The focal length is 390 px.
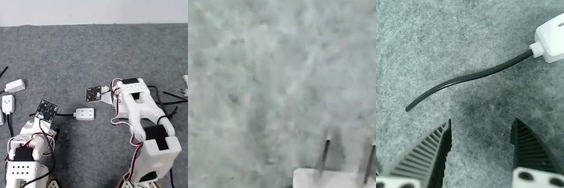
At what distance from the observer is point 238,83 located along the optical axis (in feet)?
0.35

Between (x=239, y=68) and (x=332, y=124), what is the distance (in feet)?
0.10

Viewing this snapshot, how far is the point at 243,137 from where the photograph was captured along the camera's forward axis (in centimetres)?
11.2

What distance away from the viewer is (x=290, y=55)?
103 mm

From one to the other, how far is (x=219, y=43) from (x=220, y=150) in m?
0.03

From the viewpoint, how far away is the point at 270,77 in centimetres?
10.5

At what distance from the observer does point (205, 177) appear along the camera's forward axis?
0.388 ft

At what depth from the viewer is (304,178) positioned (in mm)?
110

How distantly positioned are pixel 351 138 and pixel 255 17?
41mm

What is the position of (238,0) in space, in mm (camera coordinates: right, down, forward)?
(-10, -22, 100)

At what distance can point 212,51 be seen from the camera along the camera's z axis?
0.10 m

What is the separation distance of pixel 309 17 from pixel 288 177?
0.05 meters

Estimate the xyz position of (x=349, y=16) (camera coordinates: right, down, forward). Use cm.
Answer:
(1.7, -1.9, 9.7)

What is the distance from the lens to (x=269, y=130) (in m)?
0.11

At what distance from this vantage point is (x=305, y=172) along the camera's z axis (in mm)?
112

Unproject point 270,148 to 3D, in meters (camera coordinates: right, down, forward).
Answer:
(-0.003, 0.016, 0.112)
